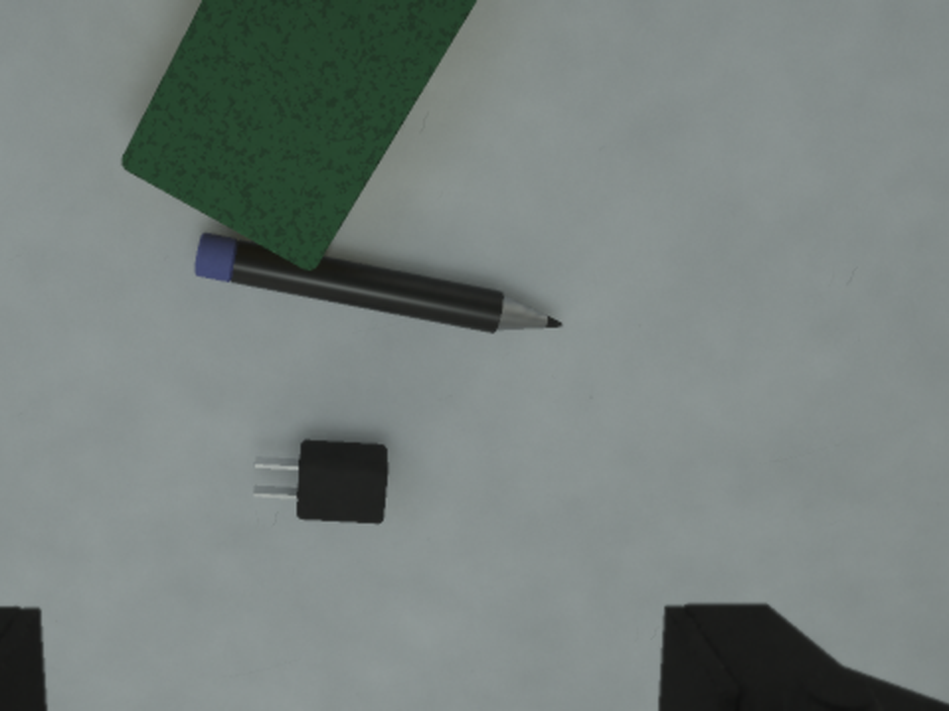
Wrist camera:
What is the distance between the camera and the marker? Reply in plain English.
I'd estimate 393 mm.
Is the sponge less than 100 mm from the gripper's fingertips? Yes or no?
No.
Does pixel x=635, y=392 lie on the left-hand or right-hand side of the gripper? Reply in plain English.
I'd say right.
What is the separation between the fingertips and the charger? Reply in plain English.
That's about 304 mm.
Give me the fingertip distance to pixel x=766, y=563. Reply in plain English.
I'd put it at 389 mm.
